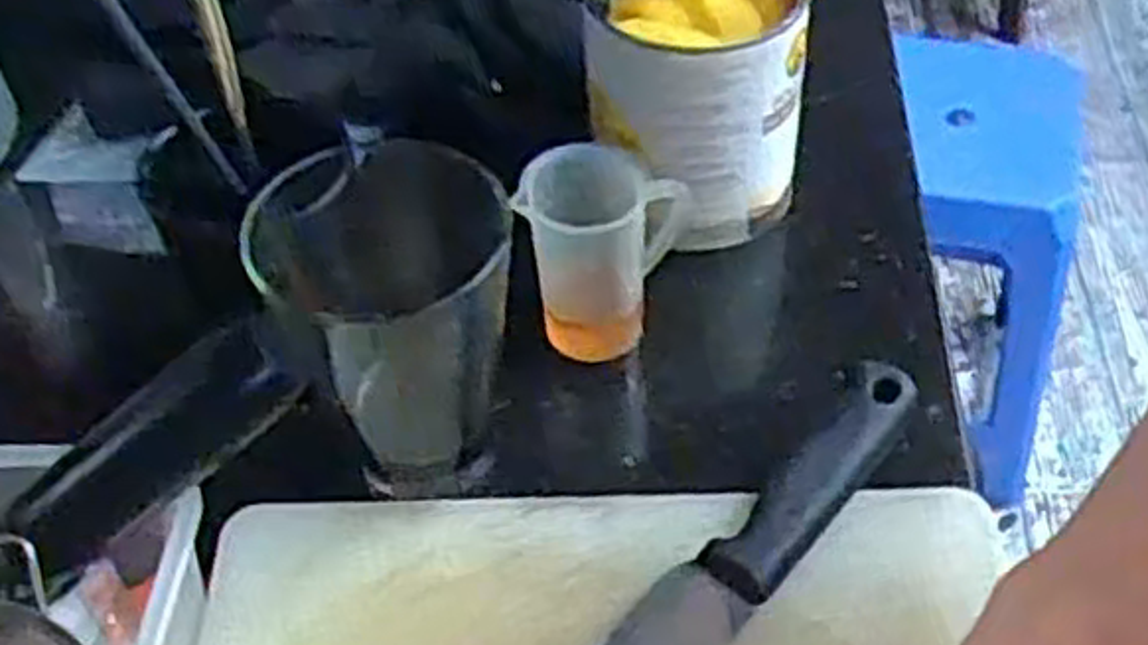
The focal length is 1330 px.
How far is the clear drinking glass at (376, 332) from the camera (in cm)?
50.7
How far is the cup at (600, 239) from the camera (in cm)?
56.6
